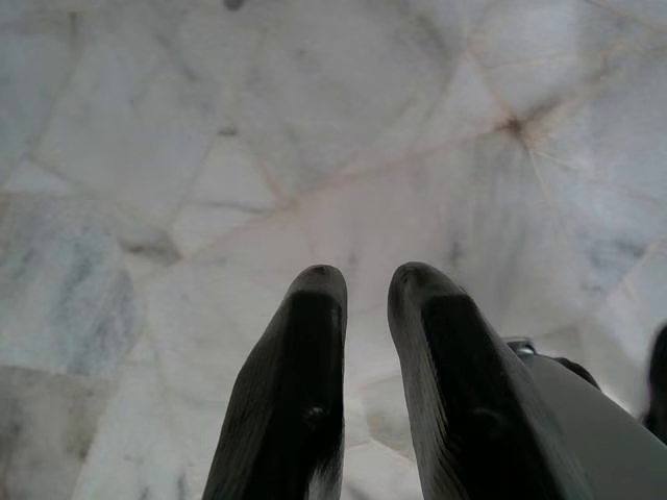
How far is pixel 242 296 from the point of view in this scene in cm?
72.5

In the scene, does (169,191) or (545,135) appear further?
(169,191)

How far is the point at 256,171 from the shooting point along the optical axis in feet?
2.420

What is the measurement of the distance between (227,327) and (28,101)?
2.122ft

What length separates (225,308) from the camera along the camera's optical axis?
2.394 feet

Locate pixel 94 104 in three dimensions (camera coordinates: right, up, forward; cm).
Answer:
(-49.4, 29.3, 84.9)

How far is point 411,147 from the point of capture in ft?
2.250

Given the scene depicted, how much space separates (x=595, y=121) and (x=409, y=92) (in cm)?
29.2

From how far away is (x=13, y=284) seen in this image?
0.835 meters

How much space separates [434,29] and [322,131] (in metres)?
0.249

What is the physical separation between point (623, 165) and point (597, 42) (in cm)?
19.8

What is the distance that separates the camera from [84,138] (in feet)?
2.777

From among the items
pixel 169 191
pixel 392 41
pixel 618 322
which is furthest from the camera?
pixel 169 191

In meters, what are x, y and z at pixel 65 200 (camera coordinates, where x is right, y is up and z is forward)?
(-0.547, 0.096, 0.840)

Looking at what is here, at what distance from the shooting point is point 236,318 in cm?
72.5

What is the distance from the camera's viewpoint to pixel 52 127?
0.856 meters

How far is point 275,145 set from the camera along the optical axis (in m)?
0.733

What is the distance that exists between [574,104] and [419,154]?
0.819 feet

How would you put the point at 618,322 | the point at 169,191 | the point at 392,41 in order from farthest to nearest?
the point at 169,191
the point at 392,41
the point at 618,322

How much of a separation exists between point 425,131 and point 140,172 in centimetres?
54.8

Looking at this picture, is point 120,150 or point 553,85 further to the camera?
point 120,150

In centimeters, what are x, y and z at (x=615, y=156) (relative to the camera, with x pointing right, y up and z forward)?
(42.6, 14.0, 63.5)
